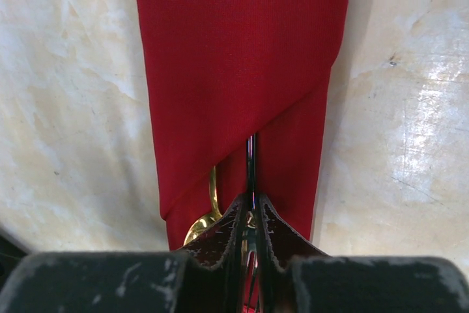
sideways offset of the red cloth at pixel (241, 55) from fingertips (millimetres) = 4 to the left
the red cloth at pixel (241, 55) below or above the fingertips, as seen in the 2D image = above
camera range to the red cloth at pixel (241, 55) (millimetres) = 121
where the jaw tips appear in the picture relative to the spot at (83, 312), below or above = above
